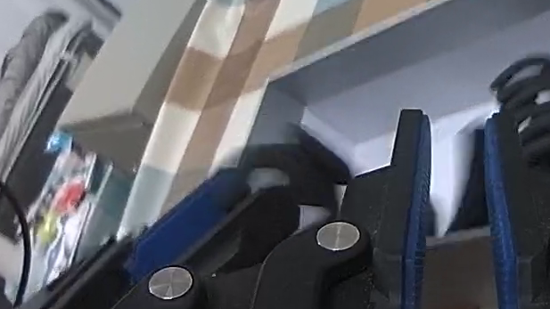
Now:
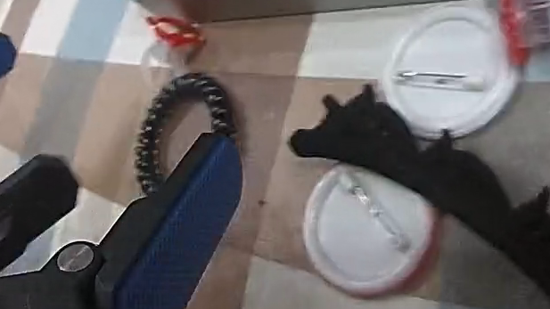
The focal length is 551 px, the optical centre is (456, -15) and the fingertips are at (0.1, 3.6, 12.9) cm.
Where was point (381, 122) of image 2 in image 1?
out of view
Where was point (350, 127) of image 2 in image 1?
out of view
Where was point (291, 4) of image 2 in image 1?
[455, 306]
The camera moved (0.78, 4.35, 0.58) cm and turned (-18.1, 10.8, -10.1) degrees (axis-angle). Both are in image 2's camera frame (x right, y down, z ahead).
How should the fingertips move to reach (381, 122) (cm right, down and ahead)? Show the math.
Same point in image 1: out of view, so can't triangulate
Depth ≈ 14.2 cm
Right of the camera = (x - centre x) · depth / focal length = (381 - 456) · 14.2 / 551 = -1.9 cm
Down from the camera = (y - centre y) · depth / focal length = (122 - (-15)) · 14.2 / 551 = 3.5 cm
Offset = (right, down, depth) - fingertips = (-1.9, 3.5, 14.2) - (0.1, 3.6, 12.9) = (-2.0, -0.1, 1.3) cm
Between the fingers? maybe
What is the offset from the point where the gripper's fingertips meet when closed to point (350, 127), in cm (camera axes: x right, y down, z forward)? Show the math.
Same point in image 1: out of view, so can't triangulate
Depth ≈ 14.3 cm
Right of the camera = (x - centre x) · depth / focal length = (350 - 456) · 14.3 / 551 = -2.8 cm
Down from the camera = (y - centre y) · depth / focal length = (127 - (-15)) · 14.3 / 551 = 3.7 cm
Offset = (right, down, depth) - fingertips = (-2.8, 3.7, 14.3) - (0.1, 3.6, 12.9) = (-2.9, 0.1, 1.4) cm
Between the fingers? maybe
